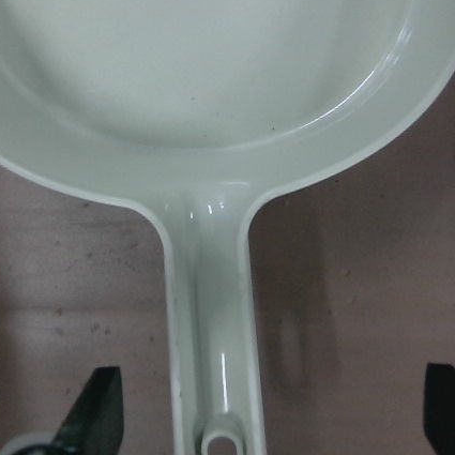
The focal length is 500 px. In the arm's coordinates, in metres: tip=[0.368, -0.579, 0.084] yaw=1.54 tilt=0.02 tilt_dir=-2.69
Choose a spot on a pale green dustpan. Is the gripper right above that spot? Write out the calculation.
Pale green dustpan: pixel (179, 82)
Spot straight below the gripper: (260, 298)
Offset right in the picture ≈ -0.036 m
Offset up in the picture ≈ 0.104 m
Picture right, in the arm's axes = (cos(yaw), sin(yaw)) = (cos(1.54), sin(1.54)) = (0.031, 1.000)
Picture up, in the arm's axes = (-sin(yaw), cos(yaw)) = (-1.000, 0.031)
Move = offset right × picture right + offset up × picture up = -0.036 × (0.031, 1.000) + 0.104 × (-1.000, 0.031) = (-0.105, -0.033) m
Goal = tip + move = (0.368, -0.579) + (-0.105, -0.033) = (0.263, -0.612) m
Distance to move = √((-0.105)² + (-0.033)²) = 0.110 m
Lined up (within 0.02 m)? 0.110 ≥ 0.02, so no
